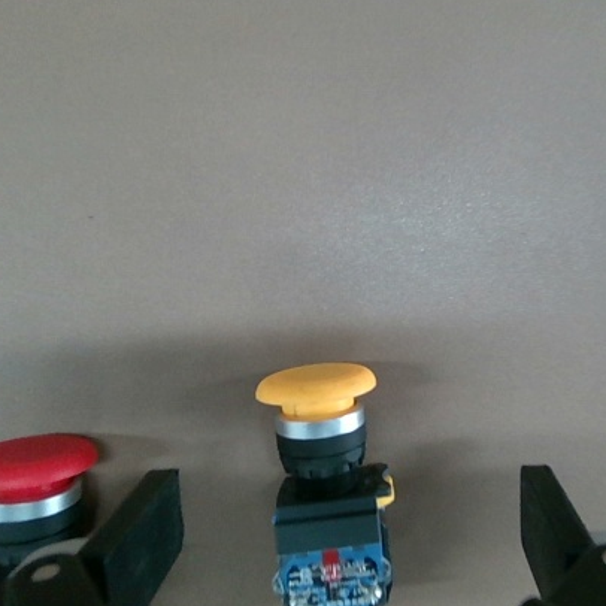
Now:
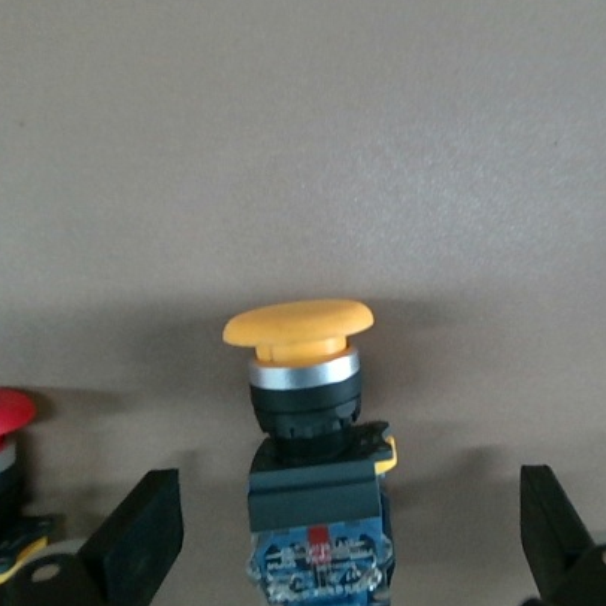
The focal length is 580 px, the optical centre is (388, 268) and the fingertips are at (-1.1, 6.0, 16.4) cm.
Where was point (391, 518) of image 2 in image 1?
[390, 544]
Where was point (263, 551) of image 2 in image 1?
[286, 571]
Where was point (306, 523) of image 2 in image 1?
[321, 548]
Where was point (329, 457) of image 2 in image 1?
[339, 493]
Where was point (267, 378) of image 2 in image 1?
[291, 429]
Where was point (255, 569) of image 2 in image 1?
[280, 586]
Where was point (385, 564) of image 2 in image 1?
[385, 582]
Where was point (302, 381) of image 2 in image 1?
[319, 432]
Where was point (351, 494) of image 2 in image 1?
[357, 524]
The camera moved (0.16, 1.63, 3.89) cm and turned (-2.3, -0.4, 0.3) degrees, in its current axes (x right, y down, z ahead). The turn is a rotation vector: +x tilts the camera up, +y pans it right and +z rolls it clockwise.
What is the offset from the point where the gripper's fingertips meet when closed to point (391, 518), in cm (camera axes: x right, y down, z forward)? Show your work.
In image 1: (390, 544)
Lens distortion: small
With the camera's turn undone = (390, 544) rotated by (2.3, 0.4, -0.3) degrees = (395, 516)
Disparity in x = 395 - 391 = 4 px, too small to triangulate
Estimated depth ≈ 17.4 cm
Right of the camera = (x - centre x) * depth / focal length = (391 - 388) * 17.4 / 580 = 0.1 cm
Down from the camera = (y - centre y) * depth / focal length = (518 - 268) * 17.4 / 580 = 7.5 cm
From the fingertips = (right, down, depth) - fingertips = (0.1, 7.5, 17.4) - (-1.1, 6.0, 16.4) = (1.2, 1.5, 1.0) cm
If I closed now, would that point be between the fingertips? maybe
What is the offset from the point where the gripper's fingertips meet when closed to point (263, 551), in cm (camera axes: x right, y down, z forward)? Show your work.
In image 1: (286, 571)
Lens distortion: small
With the camera's turn undone = (286, 571) rotated by (2.3, 0.4, -0.3) degrees = (294, 542)
Disparity in x = 294 - 263 = 31 px
Pixels from centre = 294 - 388 = -94 px
Depth = (focal length * move right - pixels from centre * move ahead) / disparity = (580 * 0.16 - (-94) * 3.89) / 31 = (92.8 - (-365.66)) / 31 = 458.46 / 31 = 14.8 cm
Right of the camera = (x - centre x) * depth / focal length = (263 - 388) * 14.8 / 580 = -3.2 cm
Down from the camera = (y - centre y) * depth / focal length = (551 - 268) * 14.8 / 580 = 7.2 cm
From the fingertips = (right, down, depth) - fingertips = (-3.2, 7.2, 14.8) - (-1.1, 6.0, 16.4) = (-2.1, 1.2, -1.6) cm
If I closed now, would that point be between the fingertips? maybe
